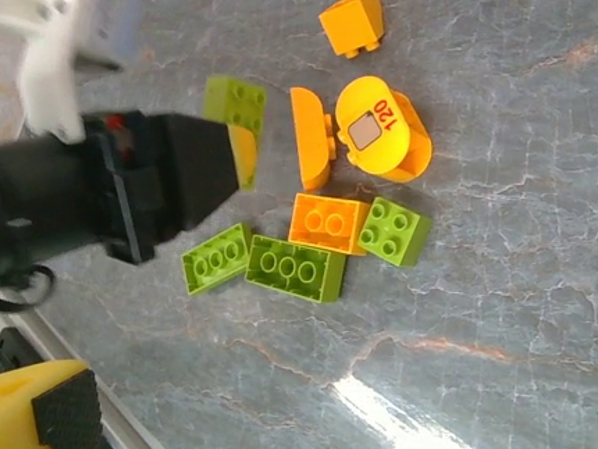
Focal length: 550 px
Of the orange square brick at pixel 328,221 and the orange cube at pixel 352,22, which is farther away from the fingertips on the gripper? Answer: the orange cube
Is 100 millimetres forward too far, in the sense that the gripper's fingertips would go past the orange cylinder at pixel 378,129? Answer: no
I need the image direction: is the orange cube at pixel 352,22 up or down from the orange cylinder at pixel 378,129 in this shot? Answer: up
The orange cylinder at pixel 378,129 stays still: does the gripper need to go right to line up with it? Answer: yes
